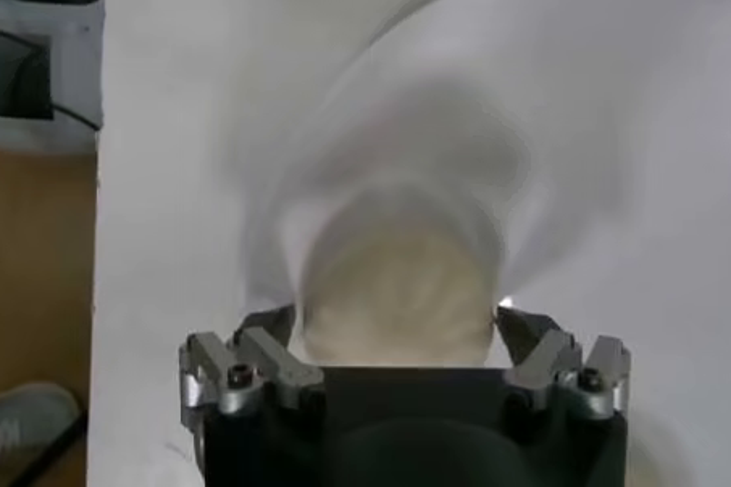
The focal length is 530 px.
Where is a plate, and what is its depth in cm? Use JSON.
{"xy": [689, 216], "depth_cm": 23.4}
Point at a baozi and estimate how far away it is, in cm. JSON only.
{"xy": [399, 283], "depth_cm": 23.1}
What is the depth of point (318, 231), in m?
0.227
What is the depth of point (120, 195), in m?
0.246
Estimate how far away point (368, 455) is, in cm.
12.4
